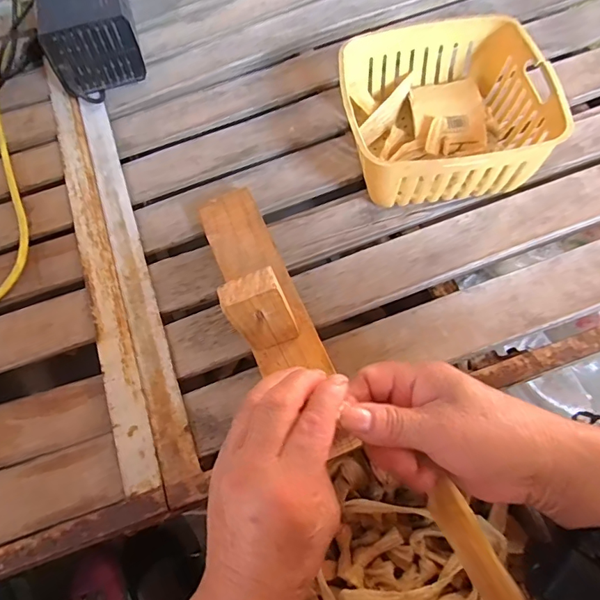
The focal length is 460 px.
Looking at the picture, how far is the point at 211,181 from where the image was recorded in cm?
52.0

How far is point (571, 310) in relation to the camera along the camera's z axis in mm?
425

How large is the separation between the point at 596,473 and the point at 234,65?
573mm

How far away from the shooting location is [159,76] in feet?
1.958

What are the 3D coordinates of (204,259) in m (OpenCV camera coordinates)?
(-0.100, -0.042, 0.476)

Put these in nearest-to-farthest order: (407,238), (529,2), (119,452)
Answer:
(119,452) < (407,238) < (529,2)

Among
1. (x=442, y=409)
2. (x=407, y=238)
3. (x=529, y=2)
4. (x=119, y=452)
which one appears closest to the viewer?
(x=442, y=409)

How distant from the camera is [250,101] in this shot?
0.561 m

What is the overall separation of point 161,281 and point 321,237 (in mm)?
171

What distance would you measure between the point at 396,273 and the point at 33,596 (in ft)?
2.153

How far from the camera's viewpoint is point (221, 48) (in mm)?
601

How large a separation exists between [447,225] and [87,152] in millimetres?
423

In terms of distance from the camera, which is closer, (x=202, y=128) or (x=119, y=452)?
(x=119, y=452)

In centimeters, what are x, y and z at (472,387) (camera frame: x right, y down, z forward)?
(9.7, 5.0, 27.2)

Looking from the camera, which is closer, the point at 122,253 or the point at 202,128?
the point at 122,253

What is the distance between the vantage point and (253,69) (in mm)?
592

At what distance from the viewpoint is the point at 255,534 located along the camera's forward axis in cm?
22.9

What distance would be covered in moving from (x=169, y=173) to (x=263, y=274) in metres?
0.269

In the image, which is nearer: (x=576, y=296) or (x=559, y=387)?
(x=576, y=296)

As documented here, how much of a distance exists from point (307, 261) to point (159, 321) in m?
0.158

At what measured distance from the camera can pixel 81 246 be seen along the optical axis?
48.9cm

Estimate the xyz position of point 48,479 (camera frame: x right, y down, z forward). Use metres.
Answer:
(-0.220, 0.156, 0.389)

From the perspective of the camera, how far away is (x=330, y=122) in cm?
53.6
